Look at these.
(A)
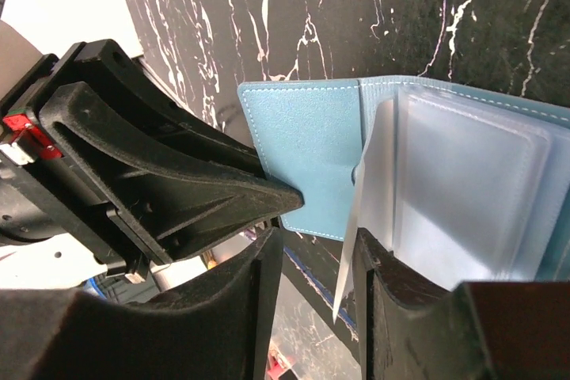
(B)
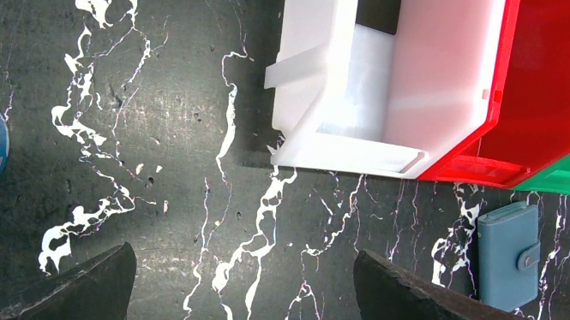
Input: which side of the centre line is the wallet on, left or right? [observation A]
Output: Right.
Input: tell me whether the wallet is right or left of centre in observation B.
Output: Right.
